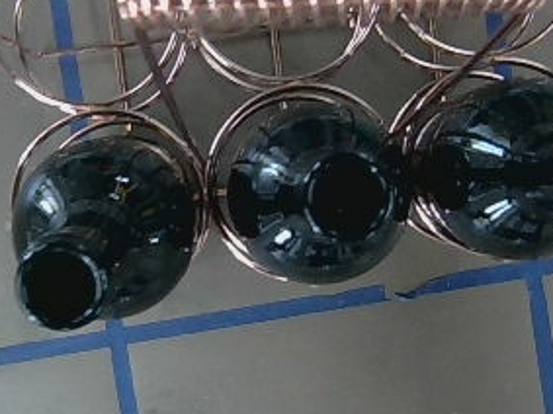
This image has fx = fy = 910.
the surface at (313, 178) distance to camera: 0.255 m
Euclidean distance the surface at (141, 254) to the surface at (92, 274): 0.061 m
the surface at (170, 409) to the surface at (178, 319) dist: 0.052 m
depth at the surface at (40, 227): 0.336 m
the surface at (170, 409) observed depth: 0.511 m
